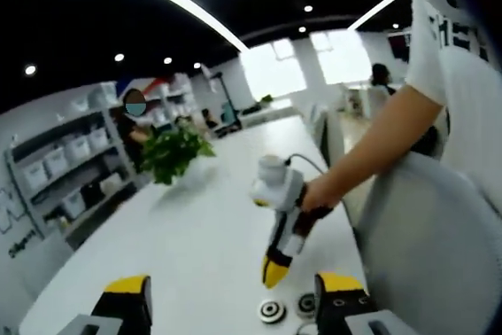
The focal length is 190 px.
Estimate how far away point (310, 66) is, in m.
3.757
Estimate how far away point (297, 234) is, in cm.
24.8
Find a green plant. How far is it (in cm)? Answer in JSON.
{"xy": [170, 152], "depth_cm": 77.6}
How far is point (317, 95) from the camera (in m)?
4.079
